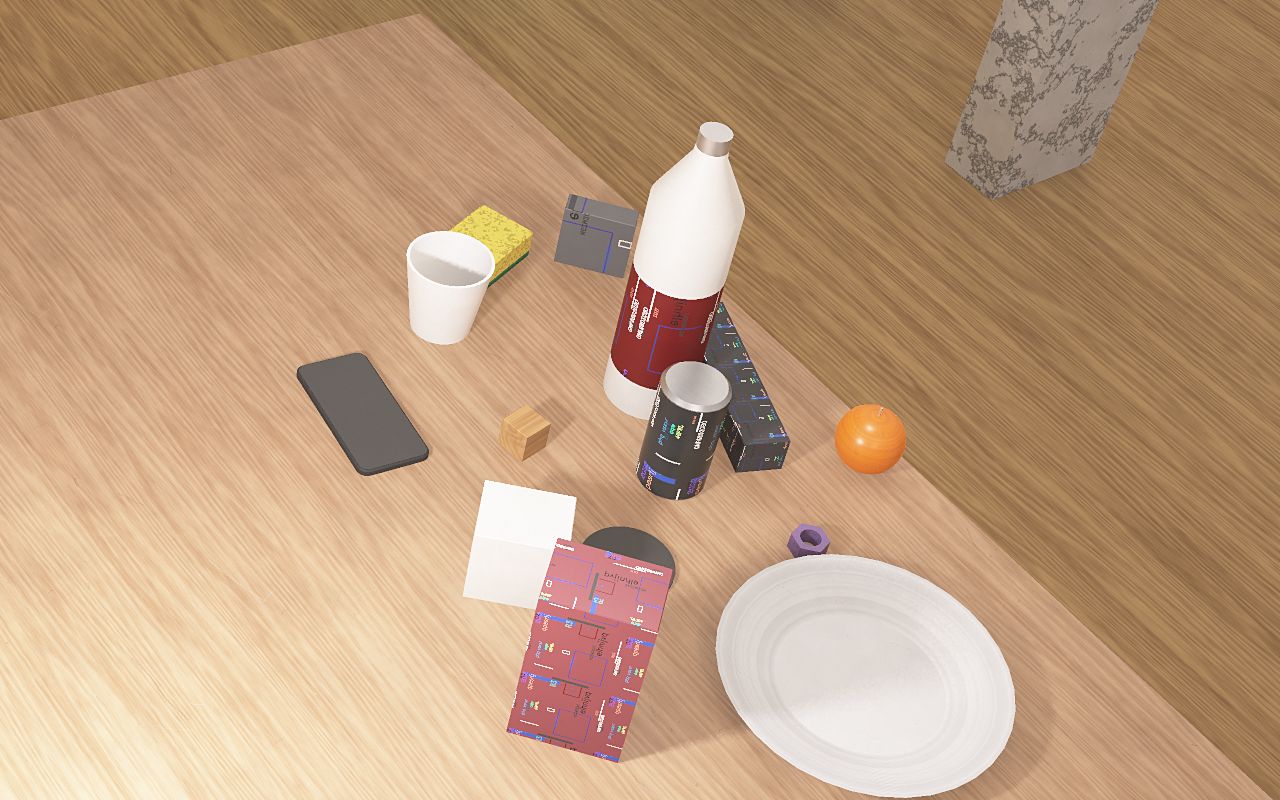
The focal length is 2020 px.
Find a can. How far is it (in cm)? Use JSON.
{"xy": [683, 430], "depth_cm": 180.0}
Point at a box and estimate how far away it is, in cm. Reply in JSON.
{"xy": [596, 236], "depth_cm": 205.7}
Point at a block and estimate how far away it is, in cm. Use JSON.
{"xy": [524, 432], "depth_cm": 184.6}
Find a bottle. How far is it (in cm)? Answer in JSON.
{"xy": [676, 271], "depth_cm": 181.5}
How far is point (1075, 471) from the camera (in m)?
3.388
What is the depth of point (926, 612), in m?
1.805
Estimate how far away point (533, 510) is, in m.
1.711
